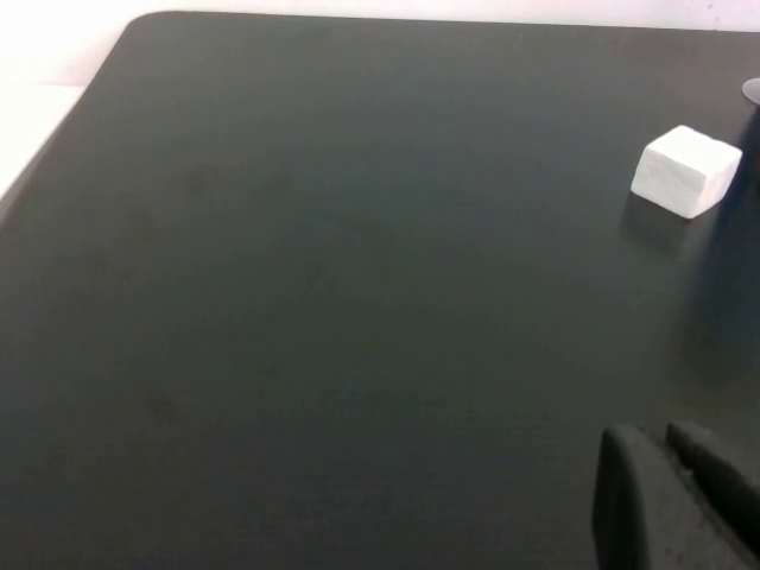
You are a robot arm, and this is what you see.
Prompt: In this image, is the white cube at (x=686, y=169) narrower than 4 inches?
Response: Yes

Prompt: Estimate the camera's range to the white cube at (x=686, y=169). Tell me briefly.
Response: It's 14 inches away.

